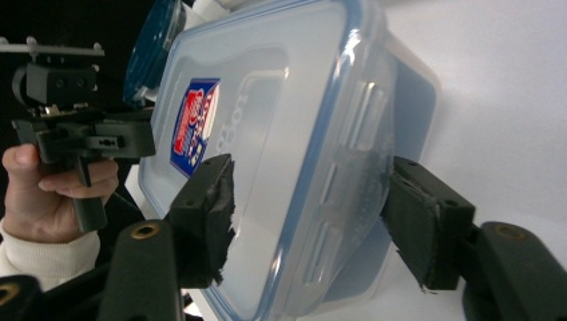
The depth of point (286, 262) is 9 cm.
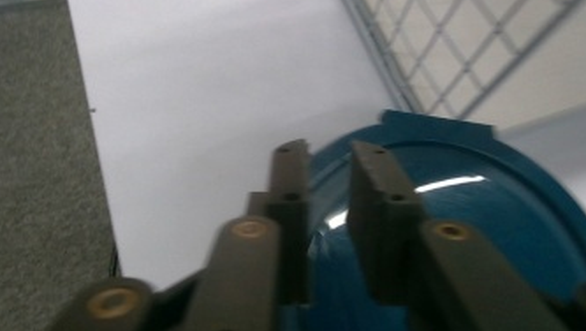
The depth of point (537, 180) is 16 cm.
